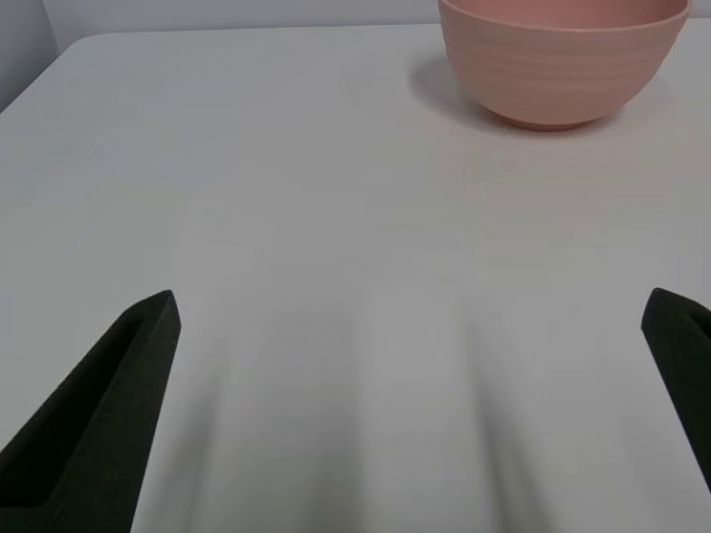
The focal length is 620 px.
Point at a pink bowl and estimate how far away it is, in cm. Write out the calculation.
Location: (563, 46)
Edge pixels: (448, 57), (665, 57)
Size in the image = 665 - 448 = 217 px
Actual size ≈ 12.3 cm
Depth = focal length × actual size / size in the image = 620 × 12.3 / 217 = 35.1 cm
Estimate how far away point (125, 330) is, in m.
0.106
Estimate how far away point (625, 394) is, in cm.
23.1
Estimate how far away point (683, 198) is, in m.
0.333
